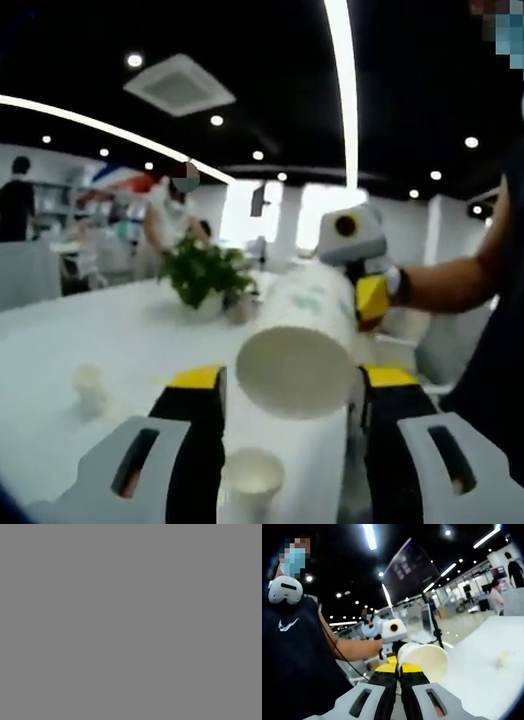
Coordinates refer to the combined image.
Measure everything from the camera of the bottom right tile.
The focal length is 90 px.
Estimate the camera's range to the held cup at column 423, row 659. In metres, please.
about 0.093 metres

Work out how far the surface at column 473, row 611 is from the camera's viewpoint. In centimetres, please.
about 318.5 centimetres

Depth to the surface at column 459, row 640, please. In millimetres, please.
about 2000 millimetres

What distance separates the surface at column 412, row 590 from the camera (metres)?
about 0.615 metres

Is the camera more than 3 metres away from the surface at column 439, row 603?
yes

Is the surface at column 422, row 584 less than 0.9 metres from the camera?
yes

